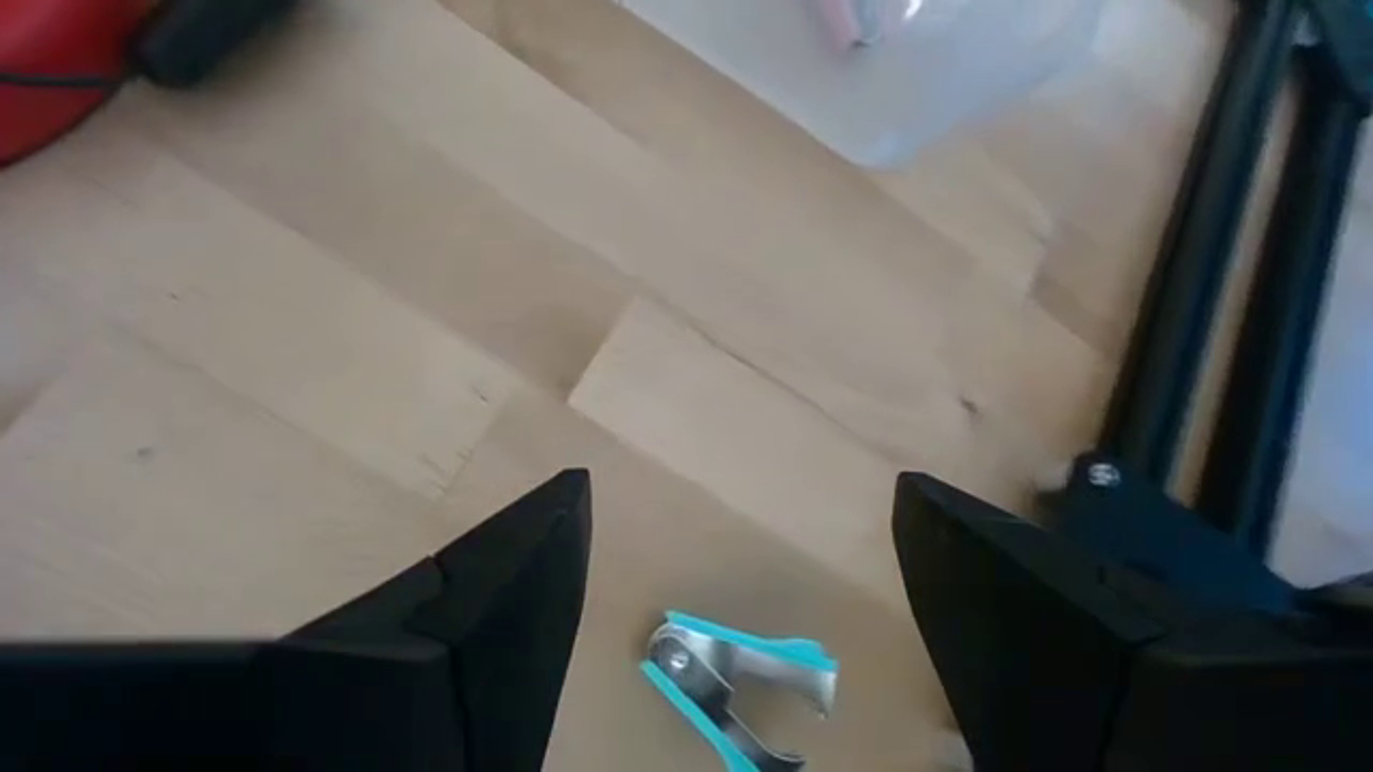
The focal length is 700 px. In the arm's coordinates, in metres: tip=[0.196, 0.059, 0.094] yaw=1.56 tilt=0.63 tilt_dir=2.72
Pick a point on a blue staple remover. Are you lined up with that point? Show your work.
Blue staple remover: at (685, 655)
Spot straight below the gripper: (615, 517)
Offset right in the image ≈ 0.019 m
Offset up in the image ≈ -0.040 m
Image right, in the arm's axes = (cos(yaw), sin(yaw)) = (cos(1.56), sin(1.56)) = (0.011, 1.000)
Image up, in the arm's axes = (-sin(yaw), cos(yaw)) = (-1.000, 0.011)
Move = offset right × image right + offset up × image up = 0.019 × (0.011, 1.000) + (-0.040) × (-1.000, 0.011) = (0.040, 0.019) m
Target = tip + move = (0.196, 0.059) + (0.040, 0.019) = (0.236, 0.078) m
Length of the move = √(0.040² + 0.019²) = 0.044 m
Lined up (within 0.02 m)? 0.044 ≥ 0.02, so no
